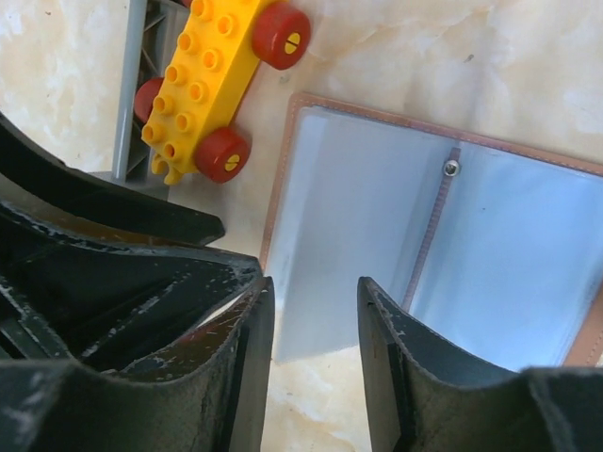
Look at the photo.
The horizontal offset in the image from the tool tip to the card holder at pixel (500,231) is 7.7cm to the right.
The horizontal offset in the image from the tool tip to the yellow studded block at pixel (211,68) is 4.7cm to the left.
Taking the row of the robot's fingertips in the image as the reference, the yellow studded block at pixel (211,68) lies above it.
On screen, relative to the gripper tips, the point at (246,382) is lower.
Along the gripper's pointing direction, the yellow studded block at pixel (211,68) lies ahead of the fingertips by 9.0cm.
